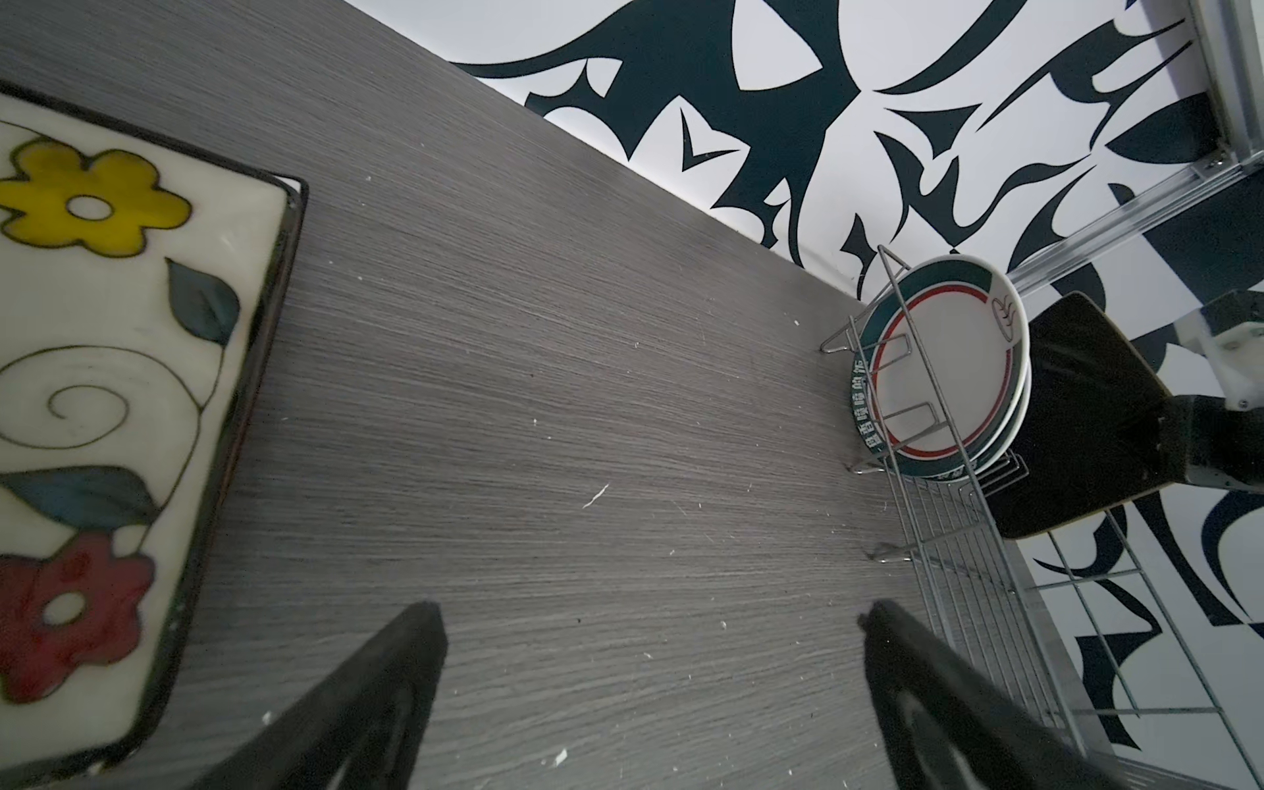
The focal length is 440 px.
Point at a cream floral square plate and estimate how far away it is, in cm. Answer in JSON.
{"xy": [147, 234], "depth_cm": 17.9}
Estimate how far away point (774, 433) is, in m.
0.406
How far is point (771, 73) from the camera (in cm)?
44.6
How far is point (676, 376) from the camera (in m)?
0.363
